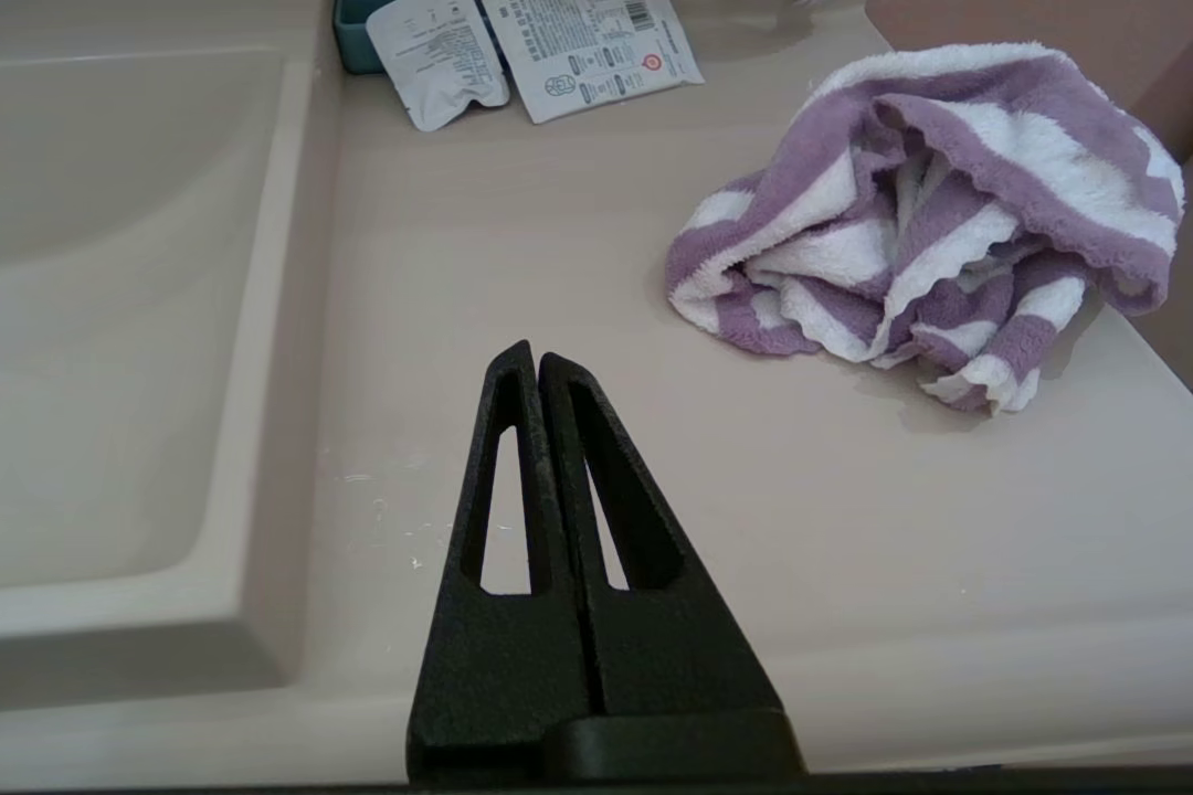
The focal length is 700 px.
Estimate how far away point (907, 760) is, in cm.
21.2
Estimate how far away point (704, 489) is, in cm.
26.8
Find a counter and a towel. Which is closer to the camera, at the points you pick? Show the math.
Counter: at (553, 329), depth ≈ 31.4 cm
Towel: at (920, 222), depth ≈ 28.2 cm
Comparison: 28.2 < 31.4
Closer to the camera: towel
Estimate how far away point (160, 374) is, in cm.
34.0
